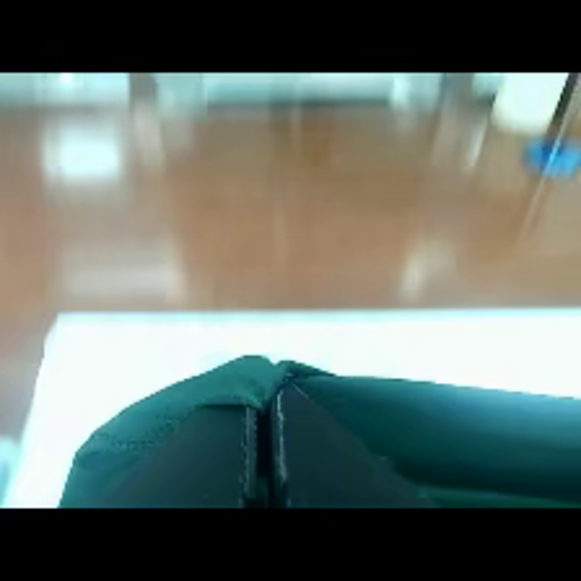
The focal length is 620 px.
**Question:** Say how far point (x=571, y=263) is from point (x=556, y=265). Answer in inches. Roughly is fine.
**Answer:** 1

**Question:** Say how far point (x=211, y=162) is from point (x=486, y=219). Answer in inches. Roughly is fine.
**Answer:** 20

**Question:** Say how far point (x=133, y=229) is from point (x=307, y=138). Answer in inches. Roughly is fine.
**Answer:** 16

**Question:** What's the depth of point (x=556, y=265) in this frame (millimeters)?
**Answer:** 958

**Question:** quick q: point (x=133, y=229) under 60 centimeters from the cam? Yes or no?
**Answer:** no

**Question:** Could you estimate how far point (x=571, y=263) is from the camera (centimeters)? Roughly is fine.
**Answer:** 96

